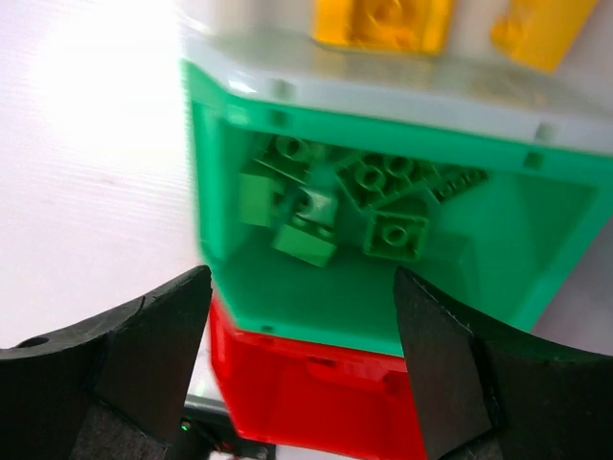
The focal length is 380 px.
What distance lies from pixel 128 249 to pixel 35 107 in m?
0.11

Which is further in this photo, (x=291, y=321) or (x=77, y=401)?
(x=291, y=321)

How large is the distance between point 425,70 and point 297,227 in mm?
105

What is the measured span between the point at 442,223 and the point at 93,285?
28.3cm

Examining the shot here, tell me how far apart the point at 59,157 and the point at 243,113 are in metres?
0.18

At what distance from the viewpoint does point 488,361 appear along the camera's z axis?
0.217 feet

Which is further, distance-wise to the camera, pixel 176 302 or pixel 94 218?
pixel 94 218

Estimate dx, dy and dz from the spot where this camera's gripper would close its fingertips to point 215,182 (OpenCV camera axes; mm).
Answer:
(-44, -41, 39)

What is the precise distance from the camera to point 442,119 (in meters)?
0.13

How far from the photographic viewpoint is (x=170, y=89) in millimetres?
210

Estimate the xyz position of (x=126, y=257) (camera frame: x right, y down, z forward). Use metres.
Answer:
(-0.145, 0.023, 0.290)

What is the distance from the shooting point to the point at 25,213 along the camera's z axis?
27.9cm

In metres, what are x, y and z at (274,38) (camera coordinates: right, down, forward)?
(-0.018, -0.088, 0.173)

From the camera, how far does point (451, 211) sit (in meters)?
0.23

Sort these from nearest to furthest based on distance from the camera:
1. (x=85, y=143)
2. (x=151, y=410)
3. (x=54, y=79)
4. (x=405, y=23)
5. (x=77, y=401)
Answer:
(x=77, y=401)
(x=151, y=410)
(x=405, y=23)
(x=54, y=79)
(x=85, y=143)

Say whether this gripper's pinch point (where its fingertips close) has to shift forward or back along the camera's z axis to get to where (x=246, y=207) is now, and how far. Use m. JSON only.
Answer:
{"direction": "forward", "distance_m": 0.058}

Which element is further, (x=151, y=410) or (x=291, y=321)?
(x=291, y=321)

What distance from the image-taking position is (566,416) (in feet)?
0.17

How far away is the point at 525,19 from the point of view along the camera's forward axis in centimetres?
14.6

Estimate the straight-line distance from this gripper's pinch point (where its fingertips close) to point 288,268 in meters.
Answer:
0.08

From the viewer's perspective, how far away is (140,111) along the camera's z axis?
220 mm

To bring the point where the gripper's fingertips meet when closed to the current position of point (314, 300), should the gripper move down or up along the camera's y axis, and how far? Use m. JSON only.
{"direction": "down", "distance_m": 0.021}

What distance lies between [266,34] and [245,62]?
59 millimetres

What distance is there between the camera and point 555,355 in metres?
0.06

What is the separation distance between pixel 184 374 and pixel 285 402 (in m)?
0.18

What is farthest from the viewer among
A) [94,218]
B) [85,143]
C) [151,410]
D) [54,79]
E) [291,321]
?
[94,218]

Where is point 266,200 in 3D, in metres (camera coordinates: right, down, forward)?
(-0.026, -0.015, 0.204)
